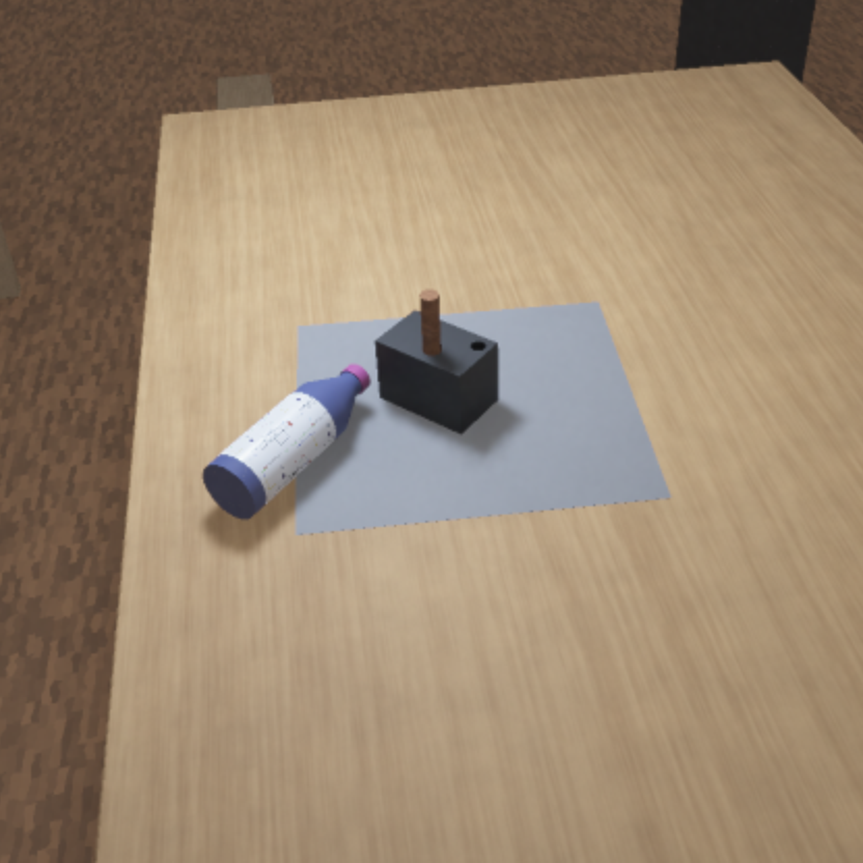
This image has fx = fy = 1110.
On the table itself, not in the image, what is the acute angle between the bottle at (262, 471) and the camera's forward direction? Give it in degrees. Roughly 35°.
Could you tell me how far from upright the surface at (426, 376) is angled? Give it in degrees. Roughly 1°.
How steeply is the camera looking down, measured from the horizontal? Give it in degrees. Roughly 41°.
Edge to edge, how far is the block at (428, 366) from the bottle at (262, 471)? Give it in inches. Roughly 0.5 inches.
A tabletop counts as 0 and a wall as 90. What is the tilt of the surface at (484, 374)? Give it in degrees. Roughly 90°.
